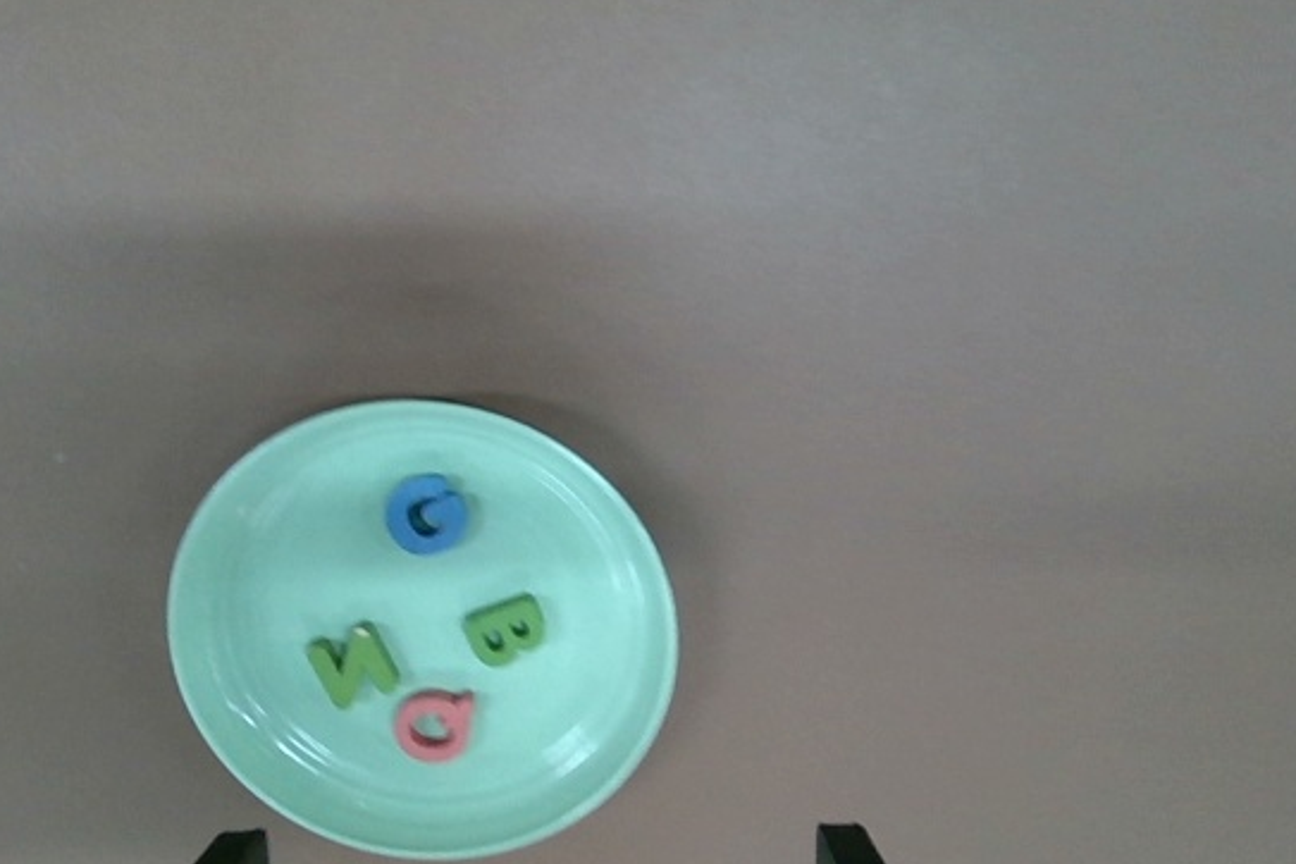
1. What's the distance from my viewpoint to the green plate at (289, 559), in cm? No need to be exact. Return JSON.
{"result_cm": 37}
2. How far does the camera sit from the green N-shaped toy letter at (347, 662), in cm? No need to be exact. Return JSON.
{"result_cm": 38}
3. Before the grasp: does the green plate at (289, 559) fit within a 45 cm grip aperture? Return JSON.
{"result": true}
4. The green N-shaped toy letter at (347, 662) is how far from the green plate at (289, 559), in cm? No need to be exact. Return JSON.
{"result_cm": 5}
